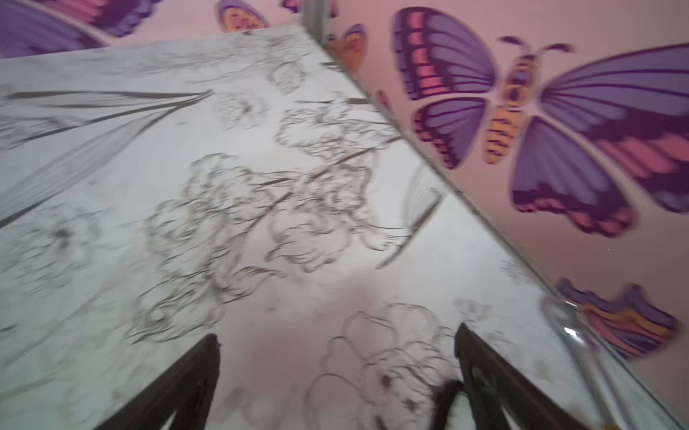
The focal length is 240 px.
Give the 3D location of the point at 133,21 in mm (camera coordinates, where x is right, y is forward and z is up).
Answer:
(-262, 311, 226)

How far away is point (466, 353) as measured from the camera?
9.0 centimetres

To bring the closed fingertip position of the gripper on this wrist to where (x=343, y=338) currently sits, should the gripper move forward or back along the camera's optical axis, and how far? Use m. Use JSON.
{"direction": "forward", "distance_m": 0.059}

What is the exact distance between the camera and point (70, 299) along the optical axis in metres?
0.148

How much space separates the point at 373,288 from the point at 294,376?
71mm

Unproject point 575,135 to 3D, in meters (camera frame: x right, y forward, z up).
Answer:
(0.182, 0.186, 0.053)

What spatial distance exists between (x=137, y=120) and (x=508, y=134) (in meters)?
0.351

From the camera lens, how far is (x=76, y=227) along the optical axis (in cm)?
17.1

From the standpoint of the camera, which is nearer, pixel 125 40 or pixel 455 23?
pixel 455 23

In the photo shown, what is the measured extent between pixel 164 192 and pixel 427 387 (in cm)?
22.8

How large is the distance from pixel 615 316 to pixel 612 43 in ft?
0.646

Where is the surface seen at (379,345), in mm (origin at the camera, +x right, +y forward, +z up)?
(27, 154, -81)

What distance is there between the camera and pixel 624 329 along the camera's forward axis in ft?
0.657

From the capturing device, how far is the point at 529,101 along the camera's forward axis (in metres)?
0.203

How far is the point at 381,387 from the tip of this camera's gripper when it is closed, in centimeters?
7.3

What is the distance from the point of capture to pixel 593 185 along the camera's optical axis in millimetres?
187

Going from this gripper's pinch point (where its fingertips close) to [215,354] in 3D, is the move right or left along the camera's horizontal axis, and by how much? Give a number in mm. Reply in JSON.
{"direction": "left", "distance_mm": 46}

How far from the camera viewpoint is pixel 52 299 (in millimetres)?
146

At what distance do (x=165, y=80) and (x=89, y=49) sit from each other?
0.472 ft

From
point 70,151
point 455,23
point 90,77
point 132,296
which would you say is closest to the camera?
point 132,296

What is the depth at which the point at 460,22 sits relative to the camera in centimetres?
22.8

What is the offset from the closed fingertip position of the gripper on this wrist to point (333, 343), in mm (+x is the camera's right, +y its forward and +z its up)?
(-2, 58, -28)

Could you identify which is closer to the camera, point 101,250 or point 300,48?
point 101,250

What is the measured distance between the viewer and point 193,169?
0.687 ft

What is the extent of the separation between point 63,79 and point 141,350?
0.284 m

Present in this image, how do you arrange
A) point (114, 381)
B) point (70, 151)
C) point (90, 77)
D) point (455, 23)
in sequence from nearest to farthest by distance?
point (114, 381), point (70, 151), point (455, 23), point (90, 77)

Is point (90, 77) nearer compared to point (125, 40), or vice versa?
point (90, 77)
